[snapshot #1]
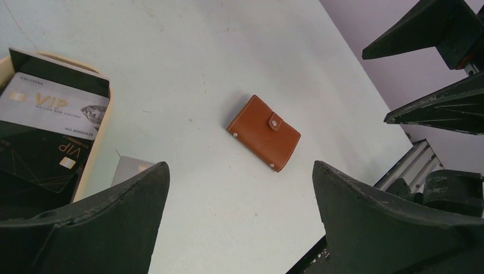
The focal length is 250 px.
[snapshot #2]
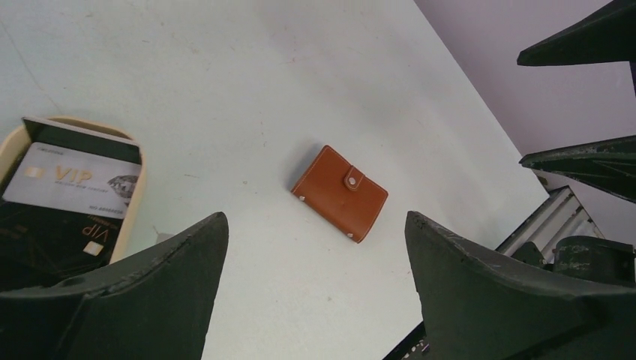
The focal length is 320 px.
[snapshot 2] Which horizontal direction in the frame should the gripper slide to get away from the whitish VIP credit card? Right
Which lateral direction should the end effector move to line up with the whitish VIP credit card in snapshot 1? Left
